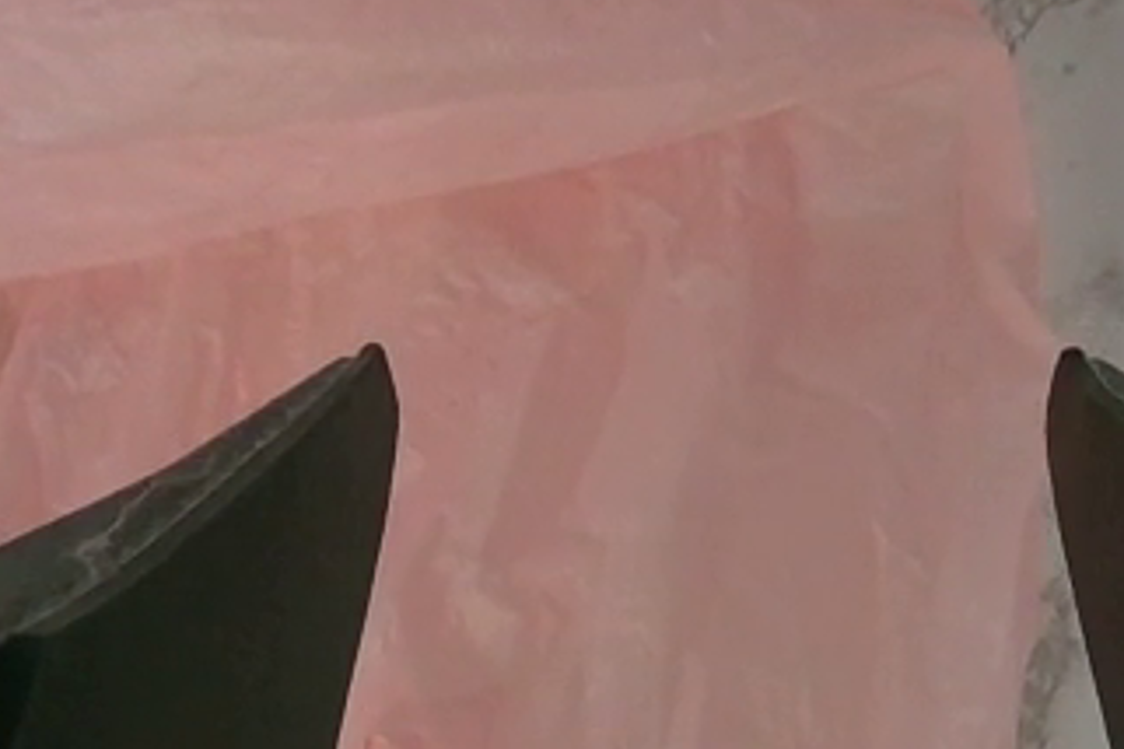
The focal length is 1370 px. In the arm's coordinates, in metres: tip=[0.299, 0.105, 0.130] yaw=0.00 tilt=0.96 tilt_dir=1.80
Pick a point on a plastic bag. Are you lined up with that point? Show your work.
Plastic bag: at (477, 36)
Where the gripper would land, going straight down: (903, 340)
Gap right in the image ≈ -0.069 m
Gap up in the image ≈ 0.055 m
Image right, in the arm's axes = (cos(yaw), sin(yaw)) = (cos(0.00), sin(0.00)) = (1.000, 0.000)
Image up, in the arm's axes = (-sin(yaw), cos(yaw)) = (0.000, 1.000)
Move = gap right × image right + gap up × image up = -0.069 × (1.000, 0.000) + 0.055 × (0.000, 1.000) = (-0.069, 0.055) m
Target = tip + move = (0.299, 0.105) + (-0.069, 0.055) = (0.230, 0.160) m
Length of the move = √((-0.069)² + 0.055²) = 0.088 m
Lined up (within 0.02 m)? 0.088 ≥ 0.02, so no
